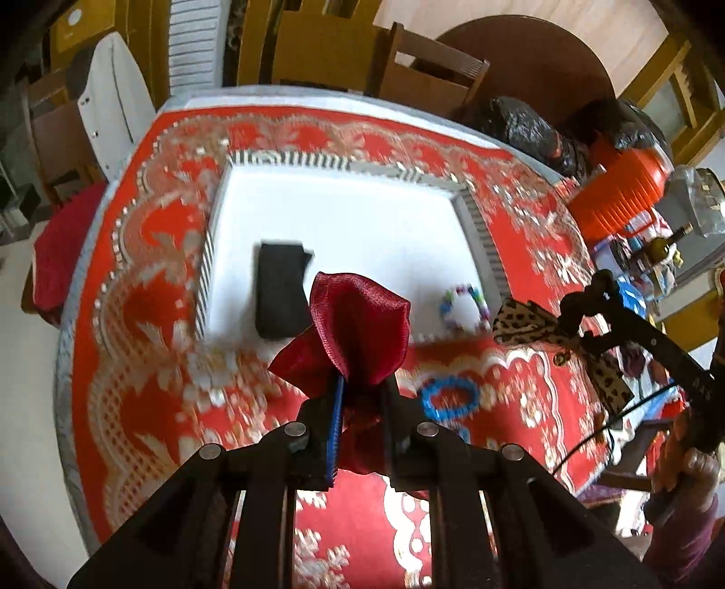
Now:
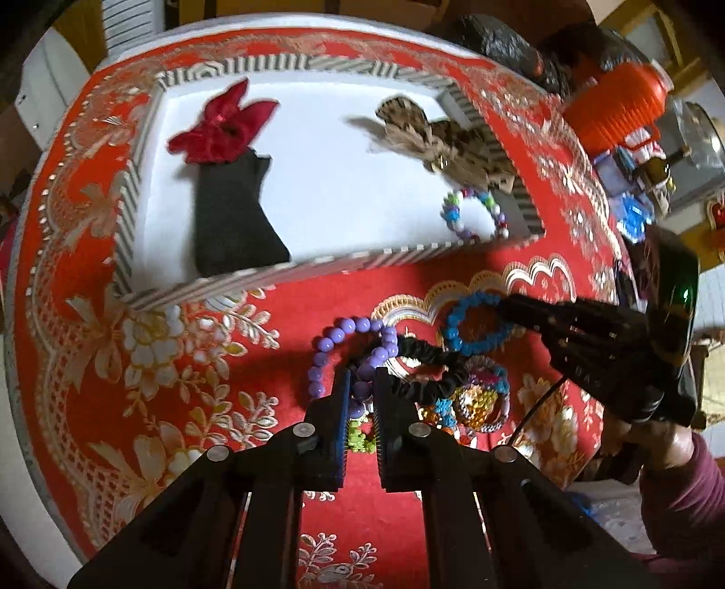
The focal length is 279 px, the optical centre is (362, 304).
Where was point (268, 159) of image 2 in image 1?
[311, 254]
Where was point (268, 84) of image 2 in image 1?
[316, 177]
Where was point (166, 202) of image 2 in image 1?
[231, 270]
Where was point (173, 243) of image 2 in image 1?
[238, 304]
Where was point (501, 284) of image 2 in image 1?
[477, 367]
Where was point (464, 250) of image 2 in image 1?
[449, 338]
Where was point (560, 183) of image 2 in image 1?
[554, 275]
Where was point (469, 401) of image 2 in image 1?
hidden
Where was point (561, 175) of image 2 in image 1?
[557, 266]
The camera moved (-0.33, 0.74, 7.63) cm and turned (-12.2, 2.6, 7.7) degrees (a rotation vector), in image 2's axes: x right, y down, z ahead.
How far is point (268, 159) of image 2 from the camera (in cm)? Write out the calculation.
Same point in image 1: (311, 254)
Lens distortion: too large to triangulate
Depth ≈ 17.4 cm
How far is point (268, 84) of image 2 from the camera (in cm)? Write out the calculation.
Same point in image 1: (316, 177)
Lens distortion: too large to triangulate
Depth ≈ 20.4 cm
